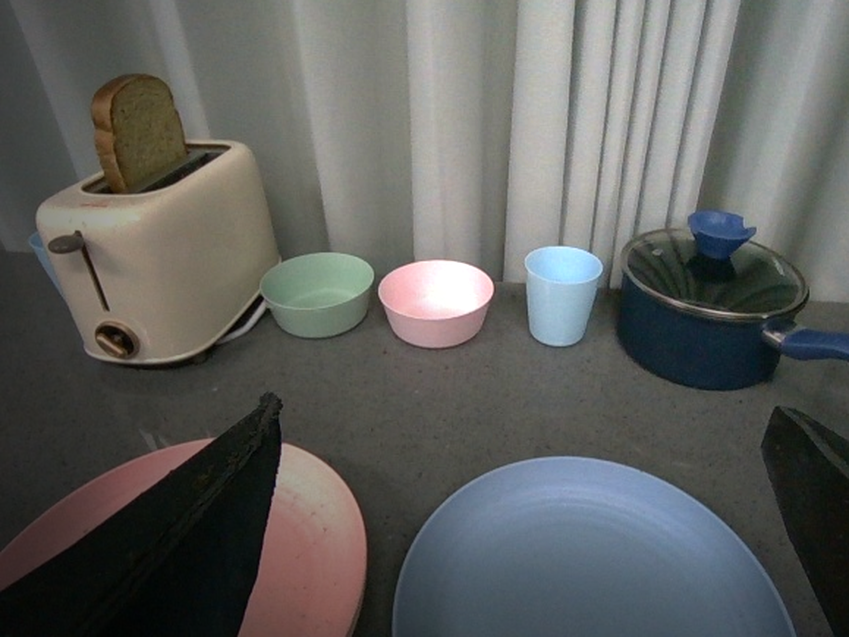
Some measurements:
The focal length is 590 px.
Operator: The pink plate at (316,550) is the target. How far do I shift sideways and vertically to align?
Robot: Left 4.2 inches; down 10.2 inches
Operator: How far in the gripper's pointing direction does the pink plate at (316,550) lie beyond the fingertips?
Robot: 6.4 inches
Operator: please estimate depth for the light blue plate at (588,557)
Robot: 15.0 inches
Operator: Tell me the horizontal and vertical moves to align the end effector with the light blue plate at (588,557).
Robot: Right 2.7 inches; down 10.7 inches
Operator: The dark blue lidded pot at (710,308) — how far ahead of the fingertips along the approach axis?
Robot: 13.4 inches
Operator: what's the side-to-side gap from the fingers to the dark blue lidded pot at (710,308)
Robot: Right 7.6 inches
